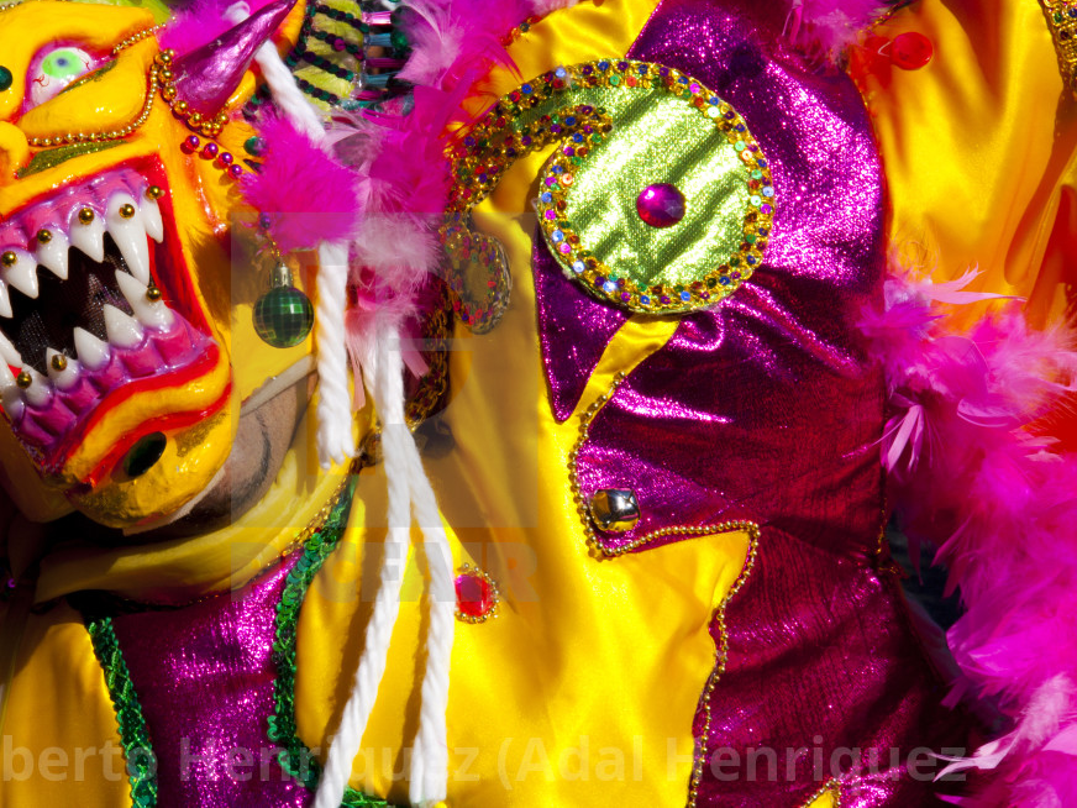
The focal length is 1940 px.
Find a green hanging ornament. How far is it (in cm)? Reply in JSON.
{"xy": [283, 311], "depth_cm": 108.0}
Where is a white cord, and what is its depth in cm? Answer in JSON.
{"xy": [326, 272], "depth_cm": 113.7}
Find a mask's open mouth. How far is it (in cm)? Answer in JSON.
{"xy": [74, 307], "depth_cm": 108.6}
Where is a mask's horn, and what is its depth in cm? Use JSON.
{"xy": [226, 58], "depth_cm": 112.2}
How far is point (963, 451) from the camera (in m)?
1.20
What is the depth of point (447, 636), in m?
1.14
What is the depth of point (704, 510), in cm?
116.9
